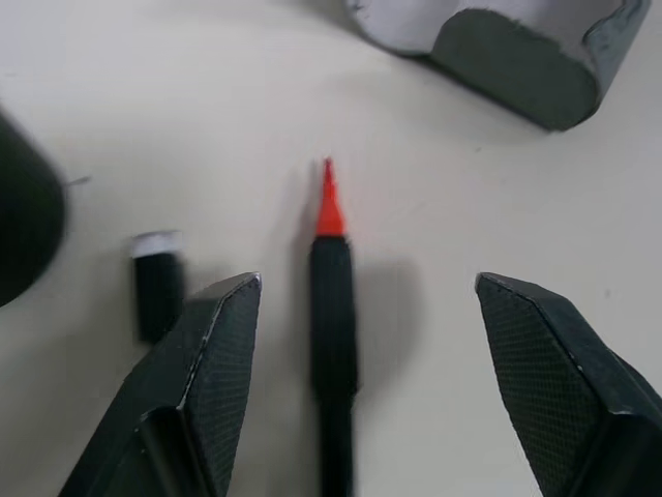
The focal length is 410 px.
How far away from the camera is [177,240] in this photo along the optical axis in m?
0.132

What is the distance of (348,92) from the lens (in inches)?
6.20

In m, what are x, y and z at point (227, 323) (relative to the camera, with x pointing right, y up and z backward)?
(-0.020, -0.014, -0.078)

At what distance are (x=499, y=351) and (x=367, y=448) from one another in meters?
0.050

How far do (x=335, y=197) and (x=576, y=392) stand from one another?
0.295ft

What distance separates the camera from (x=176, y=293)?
0.118 metres

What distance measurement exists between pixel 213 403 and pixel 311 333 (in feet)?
0.189

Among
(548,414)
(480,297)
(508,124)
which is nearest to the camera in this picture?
(548,414)

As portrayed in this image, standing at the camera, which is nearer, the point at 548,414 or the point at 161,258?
the point at 548,414

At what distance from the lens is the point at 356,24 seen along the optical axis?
167mm

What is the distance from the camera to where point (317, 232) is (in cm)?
13.1

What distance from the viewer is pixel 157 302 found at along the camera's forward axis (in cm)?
11.5

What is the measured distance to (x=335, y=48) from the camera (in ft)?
0.539

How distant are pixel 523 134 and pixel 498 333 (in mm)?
100

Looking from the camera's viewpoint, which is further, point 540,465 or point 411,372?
point 411,372

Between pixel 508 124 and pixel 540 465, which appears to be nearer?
pixel 540 465

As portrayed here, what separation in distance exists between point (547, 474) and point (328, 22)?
0.171 meters

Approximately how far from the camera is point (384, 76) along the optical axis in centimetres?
16.2

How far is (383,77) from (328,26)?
33mm

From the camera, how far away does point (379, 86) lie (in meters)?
0.160

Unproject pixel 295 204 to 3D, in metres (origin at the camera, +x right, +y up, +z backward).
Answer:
(-0.013, 0.016, -0.142)

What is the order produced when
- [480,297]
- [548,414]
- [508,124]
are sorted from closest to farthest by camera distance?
[548,414] → [480,297] → [508,124]

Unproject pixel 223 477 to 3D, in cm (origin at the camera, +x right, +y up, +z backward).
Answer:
(-1.9, -4.0, -7.1)
